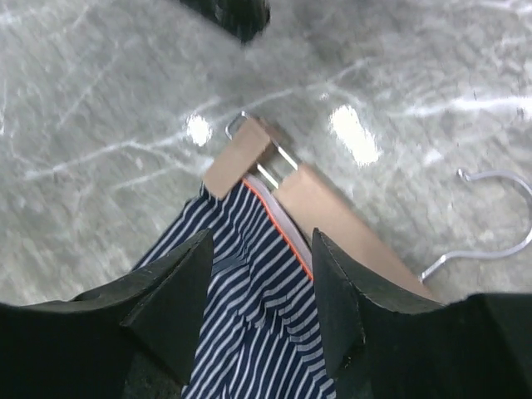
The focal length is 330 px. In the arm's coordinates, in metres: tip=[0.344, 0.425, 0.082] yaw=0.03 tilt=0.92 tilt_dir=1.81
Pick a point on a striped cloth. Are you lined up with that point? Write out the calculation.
Striped cloth: at (259, 349)
Spot straight below the gripper: (284, 229)
Offset right in the picture ≈ -0.020 m
Offset up in the picture ≈ -0.079 m
Picture right, in the arm's axes = (cos(yaw), sin(yaw)) = (cos(0.03), sin(0.03)) = (1.000, 0.030)
Picture up, in the arm's axes = (-sin(yaw), cos(yaw)) = (-0.030, 1.000)
Move = offset right × picture right + offset up × picture up = -0.020 × (1.000, 0.030) + (-0.079) × (-0.030, 1.000) = (-0.018, -0.080) m
Goal = tip + move = (0.344, 0.425) + (-0.018, -0.080) = (0.326, 0.345) m
Distance to move = √((-0.018)² + (-0.080)²) = 0.082 m
Lined up (within 0.02 m)? 0.082 ≥ 0.02, so no
